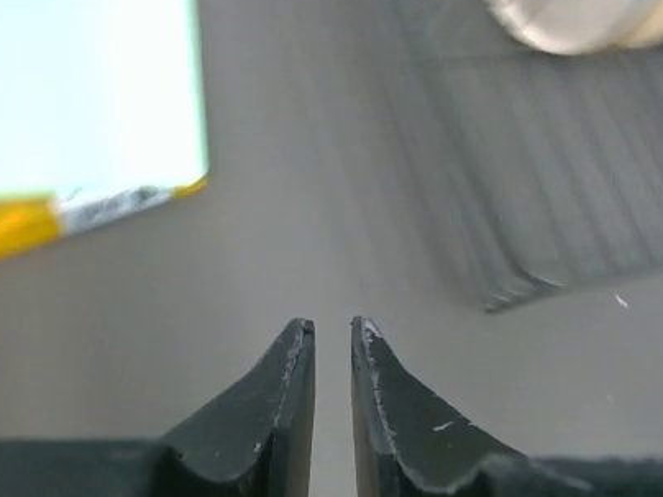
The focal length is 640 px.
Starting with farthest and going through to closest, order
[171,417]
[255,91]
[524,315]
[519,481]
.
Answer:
[255,91]
[524,315]
[171,417]
[519,481]

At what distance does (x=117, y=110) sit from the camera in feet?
1.423

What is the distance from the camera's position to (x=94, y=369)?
38.1 centimetres

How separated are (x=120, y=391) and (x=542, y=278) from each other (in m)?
0.289

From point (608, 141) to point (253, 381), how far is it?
470 mm

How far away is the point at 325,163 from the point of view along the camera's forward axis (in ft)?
1.500

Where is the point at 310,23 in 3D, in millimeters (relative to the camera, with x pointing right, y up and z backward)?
(-16, 176, -501)

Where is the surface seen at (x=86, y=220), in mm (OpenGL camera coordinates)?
(-157, 18, -407)

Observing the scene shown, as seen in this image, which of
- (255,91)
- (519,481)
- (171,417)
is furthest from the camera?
(255,91)

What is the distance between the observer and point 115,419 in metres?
0.372

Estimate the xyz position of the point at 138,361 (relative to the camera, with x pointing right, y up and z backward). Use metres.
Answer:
(-0.117, -0.069, -0.387)

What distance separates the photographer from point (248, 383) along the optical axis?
10.4cm

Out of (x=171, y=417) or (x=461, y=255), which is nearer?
(x=171, y=417)

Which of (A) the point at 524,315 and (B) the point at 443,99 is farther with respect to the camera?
(B) the point at 443,99

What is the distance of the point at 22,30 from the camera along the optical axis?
1.483 feet

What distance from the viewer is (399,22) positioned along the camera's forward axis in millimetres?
515

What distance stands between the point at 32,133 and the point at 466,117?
309mm

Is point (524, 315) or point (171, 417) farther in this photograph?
point (524, 315)

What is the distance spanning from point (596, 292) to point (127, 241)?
32.3 centimetres

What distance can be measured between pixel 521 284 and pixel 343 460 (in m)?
0.172

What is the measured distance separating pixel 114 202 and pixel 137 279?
2.04 inches

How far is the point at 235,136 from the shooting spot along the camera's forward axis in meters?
0.454

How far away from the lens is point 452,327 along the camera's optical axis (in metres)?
0.425
